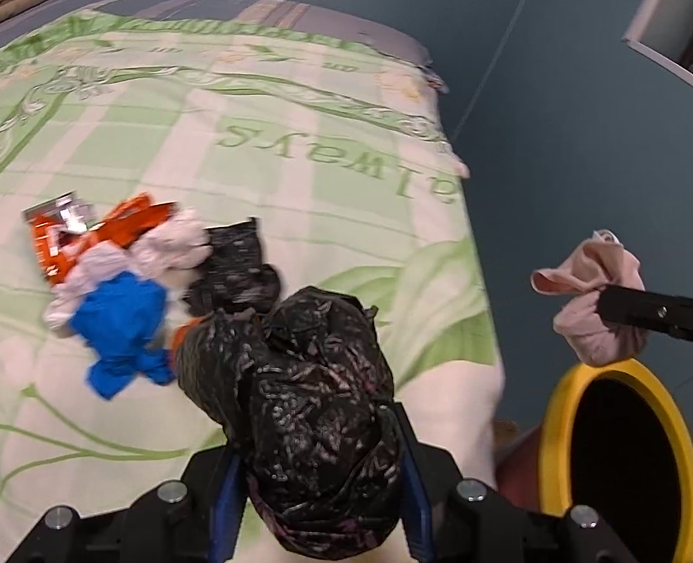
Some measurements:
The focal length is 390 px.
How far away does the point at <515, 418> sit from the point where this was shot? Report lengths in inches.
About 30.8 inches.
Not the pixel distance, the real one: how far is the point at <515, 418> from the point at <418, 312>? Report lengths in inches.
It comes to 23.0 inches.
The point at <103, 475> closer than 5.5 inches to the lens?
Nope
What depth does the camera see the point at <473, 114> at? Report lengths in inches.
Roughly 61.0 inches.
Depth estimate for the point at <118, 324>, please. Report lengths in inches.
I'd say 9.4 inches.
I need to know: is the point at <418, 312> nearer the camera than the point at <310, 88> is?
Yep
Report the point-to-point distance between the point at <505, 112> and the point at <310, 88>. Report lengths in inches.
I get 36.2 inches.
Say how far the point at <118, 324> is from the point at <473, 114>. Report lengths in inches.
Best guess: 66.3 inches.
